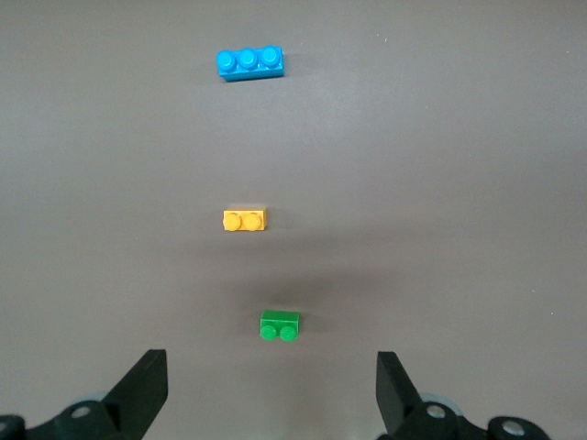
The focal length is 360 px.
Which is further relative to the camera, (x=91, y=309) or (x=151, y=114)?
(x=91, y=309)

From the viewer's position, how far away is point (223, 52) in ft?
1.666

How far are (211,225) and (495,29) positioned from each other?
0.534 metres

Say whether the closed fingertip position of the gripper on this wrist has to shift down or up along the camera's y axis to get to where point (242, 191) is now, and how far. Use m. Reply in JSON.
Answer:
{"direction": "up", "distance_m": 0.116}

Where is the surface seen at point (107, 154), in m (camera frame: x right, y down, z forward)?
(-0.310, -0.114, 0.581)

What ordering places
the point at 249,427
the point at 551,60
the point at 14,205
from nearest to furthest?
1. the point at 551,60
2. the point at 14,205
3. the point at 249,427

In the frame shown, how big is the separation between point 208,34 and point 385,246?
1.434 feet

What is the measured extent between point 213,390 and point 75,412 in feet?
2.007

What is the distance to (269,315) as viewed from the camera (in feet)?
1.973

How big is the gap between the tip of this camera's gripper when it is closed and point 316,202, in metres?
0.434

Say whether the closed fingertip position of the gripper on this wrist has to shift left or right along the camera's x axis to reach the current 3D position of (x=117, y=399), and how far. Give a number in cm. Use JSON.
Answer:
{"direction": "left", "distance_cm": 4.8}

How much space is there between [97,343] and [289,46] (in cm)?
61.3

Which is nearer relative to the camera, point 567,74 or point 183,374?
point 567,74

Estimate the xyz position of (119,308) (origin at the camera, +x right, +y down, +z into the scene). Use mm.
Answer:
(-315, 151, 630)

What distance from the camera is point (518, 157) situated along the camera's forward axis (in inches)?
22.09

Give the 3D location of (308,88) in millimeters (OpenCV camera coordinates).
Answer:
(19, -211, 552)

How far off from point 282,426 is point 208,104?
1.943 feet

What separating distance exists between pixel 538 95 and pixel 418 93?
7.26 inches

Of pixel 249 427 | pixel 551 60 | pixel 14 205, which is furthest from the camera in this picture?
pixel 249 427

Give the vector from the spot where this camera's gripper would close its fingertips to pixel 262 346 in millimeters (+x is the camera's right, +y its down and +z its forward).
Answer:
(-50, 156, 471)

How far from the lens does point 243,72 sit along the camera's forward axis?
20.56 inches

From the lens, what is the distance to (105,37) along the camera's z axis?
54.6 cm

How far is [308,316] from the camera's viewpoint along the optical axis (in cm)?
62.2

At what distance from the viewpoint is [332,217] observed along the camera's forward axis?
23.18 inches

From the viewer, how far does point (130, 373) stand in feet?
0.514

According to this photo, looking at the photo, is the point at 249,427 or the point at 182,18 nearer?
the point at 182,18

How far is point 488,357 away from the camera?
62.6 cm
